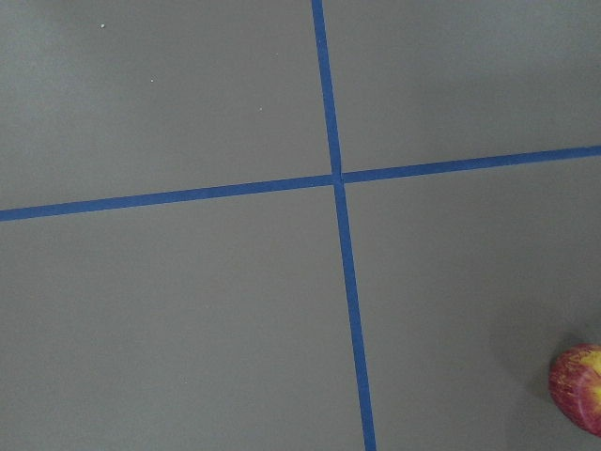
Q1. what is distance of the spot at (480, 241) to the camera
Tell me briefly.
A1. 39.9 cm from the camera.

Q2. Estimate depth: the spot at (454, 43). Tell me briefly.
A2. It's roughly 40.2 cm from the lens.

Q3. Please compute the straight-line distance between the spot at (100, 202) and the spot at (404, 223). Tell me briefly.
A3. ~27.7 cm

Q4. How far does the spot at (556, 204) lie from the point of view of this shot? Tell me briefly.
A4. The camera is 40.1 cm from the spot at (556, 204).

